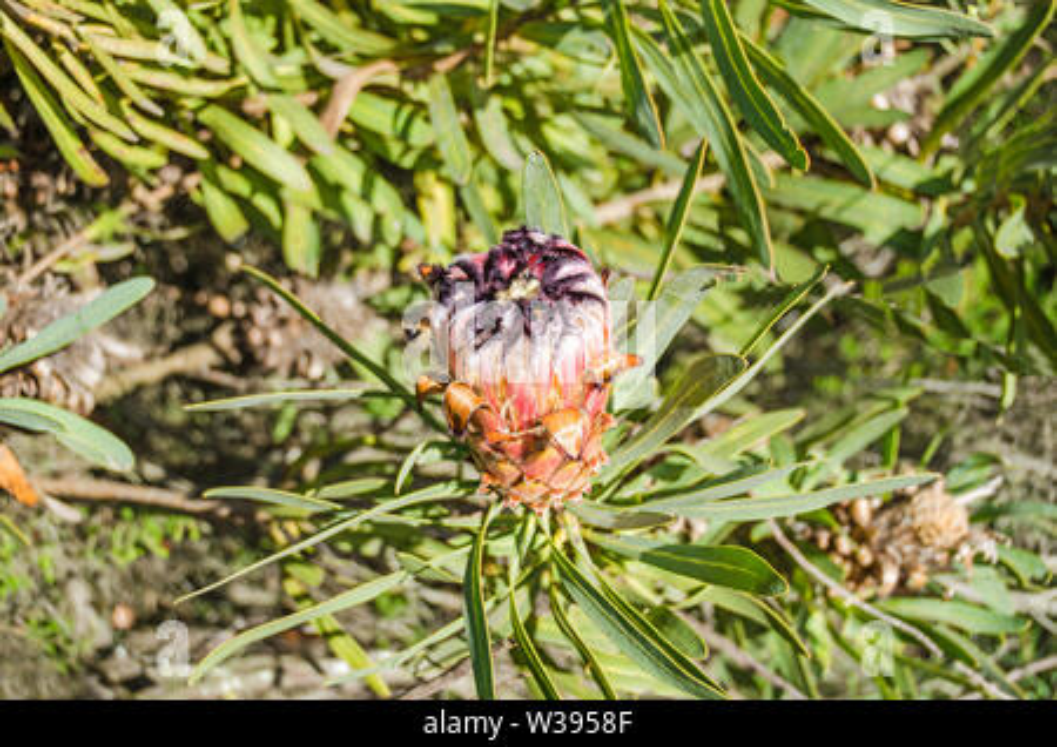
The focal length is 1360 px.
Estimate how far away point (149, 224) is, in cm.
62.9
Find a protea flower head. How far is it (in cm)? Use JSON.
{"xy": [524, 365], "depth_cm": 43.2}
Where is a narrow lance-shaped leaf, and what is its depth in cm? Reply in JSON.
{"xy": [785, 501], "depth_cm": 48.3}
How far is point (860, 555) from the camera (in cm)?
60.8
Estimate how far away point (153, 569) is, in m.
0.712
